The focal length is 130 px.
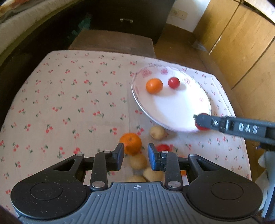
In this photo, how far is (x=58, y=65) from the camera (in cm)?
26.9

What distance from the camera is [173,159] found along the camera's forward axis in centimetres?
9.1

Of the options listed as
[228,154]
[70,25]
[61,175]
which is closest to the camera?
[61,175]

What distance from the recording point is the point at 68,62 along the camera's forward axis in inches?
11.08

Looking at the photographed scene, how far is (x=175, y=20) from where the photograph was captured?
39.66 inches

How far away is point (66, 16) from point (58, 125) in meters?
0.52

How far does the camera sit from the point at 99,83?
0.27 meters

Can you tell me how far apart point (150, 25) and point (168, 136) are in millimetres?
882

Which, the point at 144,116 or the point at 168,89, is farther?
the point at 168,89

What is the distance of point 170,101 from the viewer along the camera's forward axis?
0.28 meters

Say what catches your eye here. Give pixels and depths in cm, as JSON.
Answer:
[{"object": "brown fruit", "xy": [157, 132], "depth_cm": 21.2}, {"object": "white flowered plate", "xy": [180, 110], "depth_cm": 27.2}, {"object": "small orange fruit", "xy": [154, 85], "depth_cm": 25.8}, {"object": "cherry-print cloth", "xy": [68, 103], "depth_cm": 22.0}, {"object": "round red tomato", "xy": [174, 82], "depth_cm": 28.8}]

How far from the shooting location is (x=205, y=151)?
0.784 feet

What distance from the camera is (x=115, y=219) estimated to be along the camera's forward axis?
1.50 inches

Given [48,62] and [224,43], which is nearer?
[48,62]

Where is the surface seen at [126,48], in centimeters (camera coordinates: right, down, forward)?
(-3.4, -21.4, 36.4)

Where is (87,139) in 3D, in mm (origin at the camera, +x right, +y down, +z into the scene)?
(-80, 36, 196)

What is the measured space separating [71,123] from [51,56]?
0.805ft

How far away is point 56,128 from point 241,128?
0.26 metres
